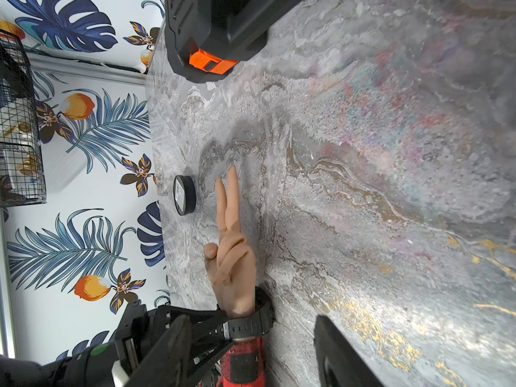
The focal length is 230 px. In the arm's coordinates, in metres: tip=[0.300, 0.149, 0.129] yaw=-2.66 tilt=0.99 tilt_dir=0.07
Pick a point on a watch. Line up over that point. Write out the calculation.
Watch: pixel (251, 326)
Where the gripper would land: (391, 262)
Gap right in the image: about -0.130 m
Gap up in the image: about -0.107 m
Image right, in the arm's axes = (cos(yaw), sin(yaw)) = (cos(-2.66), sin(-2.66)) = (-0.886, -0.463)
Image up, in the arm's axes = (-sin(yaw), cos(yaw)) = (0.463, -0.886)
Move = gap right * image right + gap up * image up = -0.130 * (-0.886, -0.463) + (-0.107) * (0.463, -0.886) = (0.066, 0.155) m
Goal = tip + move = (0.300, 0.149) + (0.066, 0.155) = (0.366, 0.304) m
Length of the move = sqrt(0.066^2 + 0.155^2) = 0.168 m
Already lined up (within 0.02 m)? 0.168 >= 0.02, so no
